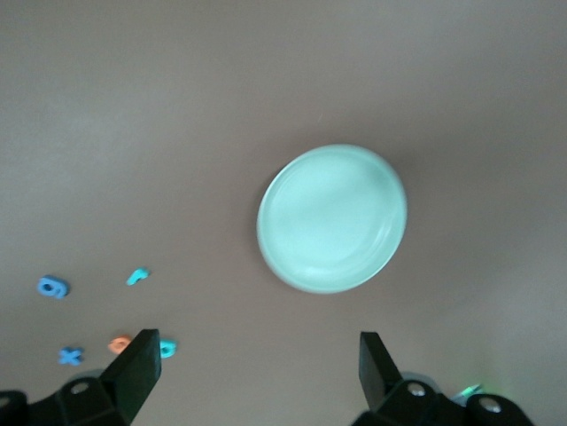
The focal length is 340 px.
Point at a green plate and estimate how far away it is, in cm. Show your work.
Location: (332, 218)
Edges: (276, 275), (387, 163)
Size in pixels = √((387 - 276)² + (275 - 163)²) = 158 px
Physical size ≈ 20.6 cm
Depth = focal length × physical size / size in pixels = 340 × 20.6 / 158 = 44.3 cm
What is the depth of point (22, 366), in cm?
47.5
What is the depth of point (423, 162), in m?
0.466
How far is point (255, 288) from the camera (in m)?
0.488
